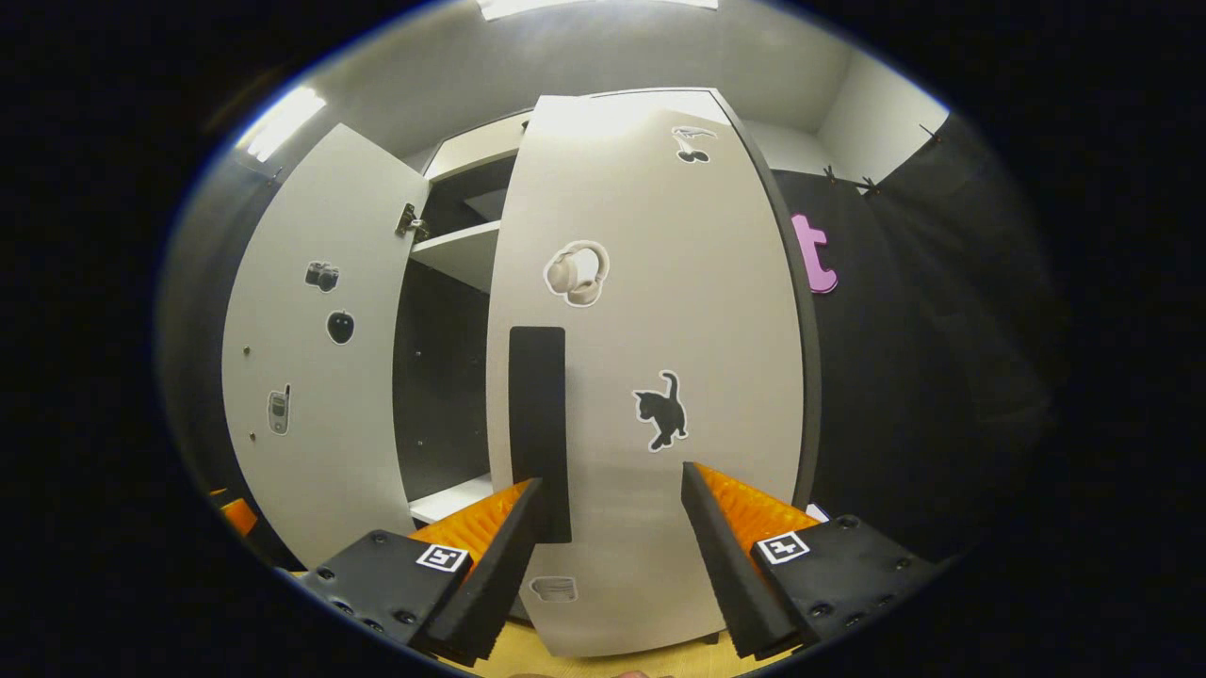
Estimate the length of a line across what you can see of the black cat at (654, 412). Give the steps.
Actual span ≈ 3.7 cm
Edge pixels: (636, 416), (684, 406)
Span in pixels = √((684 - 636)² + (416 - 406)²) = 49 px
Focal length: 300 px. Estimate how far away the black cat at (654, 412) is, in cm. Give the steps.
Depth = focal length · actual span / span in pixels = 300 · 3.7 / 49 = 22.7 cm
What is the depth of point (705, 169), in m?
0.24
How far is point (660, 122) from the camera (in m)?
0.26
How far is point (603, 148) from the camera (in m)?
0.26
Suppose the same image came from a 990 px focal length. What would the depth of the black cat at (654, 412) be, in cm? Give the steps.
Depth = focal length · actual span / span in pixels = 990 · 3.7 / 49 = 74.8 cm
